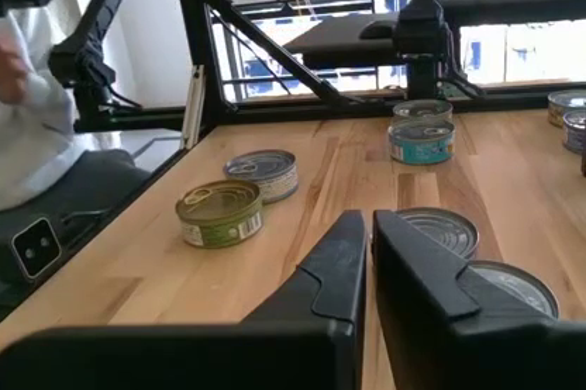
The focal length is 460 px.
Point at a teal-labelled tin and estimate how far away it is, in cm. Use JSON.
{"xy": [423, 140], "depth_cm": 56.0}
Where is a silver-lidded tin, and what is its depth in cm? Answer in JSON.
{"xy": [566, 100], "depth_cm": 63.7}
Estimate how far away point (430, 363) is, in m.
0.065
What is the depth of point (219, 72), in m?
0.800
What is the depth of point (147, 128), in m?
0.838
